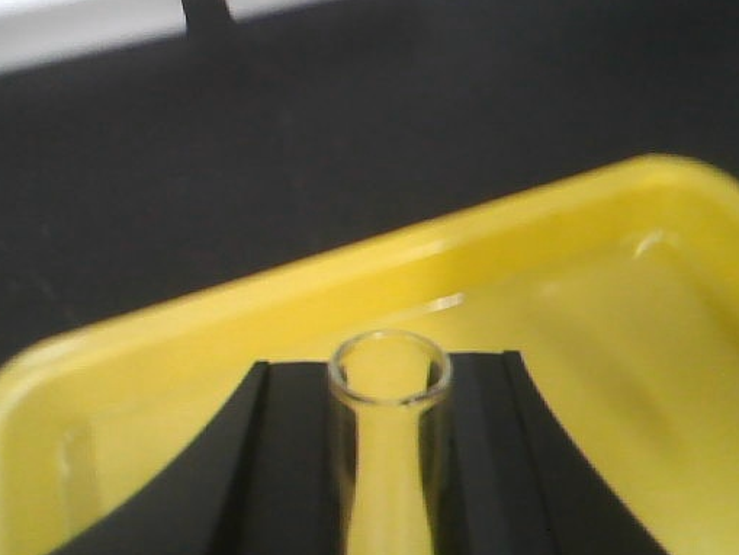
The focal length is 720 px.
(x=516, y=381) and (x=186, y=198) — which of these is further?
(x=186, y=198)

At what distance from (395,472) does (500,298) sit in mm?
227

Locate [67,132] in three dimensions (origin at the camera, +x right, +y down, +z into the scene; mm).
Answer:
(-164, -79, 390)

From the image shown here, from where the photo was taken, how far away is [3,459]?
25.7 cm

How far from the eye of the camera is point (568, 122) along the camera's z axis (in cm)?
38.2

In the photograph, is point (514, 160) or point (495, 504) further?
point (514, 160)

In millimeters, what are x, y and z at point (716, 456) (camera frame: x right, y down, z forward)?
(134, 69, 281)

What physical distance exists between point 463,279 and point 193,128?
0.175 meters

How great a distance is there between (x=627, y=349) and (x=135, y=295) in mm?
217

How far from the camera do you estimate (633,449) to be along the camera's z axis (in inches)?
11.17

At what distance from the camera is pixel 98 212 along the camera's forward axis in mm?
356

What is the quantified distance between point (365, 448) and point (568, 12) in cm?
40.5

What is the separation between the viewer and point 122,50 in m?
0.429

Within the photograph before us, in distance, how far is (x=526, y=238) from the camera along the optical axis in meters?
0.316

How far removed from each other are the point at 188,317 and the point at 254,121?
0.485 ft

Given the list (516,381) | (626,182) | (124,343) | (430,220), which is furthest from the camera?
(430,220)

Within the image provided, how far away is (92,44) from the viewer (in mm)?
422

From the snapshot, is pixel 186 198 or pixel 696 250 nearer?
pixel 696 250

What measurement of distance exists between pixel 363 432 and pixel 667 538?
21.1 centimetres

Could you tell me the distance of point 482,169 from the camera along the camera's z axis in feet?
1.193

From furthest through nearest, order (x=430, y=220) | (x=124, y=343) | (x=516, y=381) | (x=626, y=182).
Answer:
(x=430, y=220), (x=626, y=182), (x=124, y=343), (x=516, y=381)

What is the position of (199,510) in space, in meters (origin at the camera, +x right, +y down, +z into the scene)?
(-0.017, 0.023, 0.074)

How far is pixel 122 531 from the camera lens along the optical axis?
0.071 m
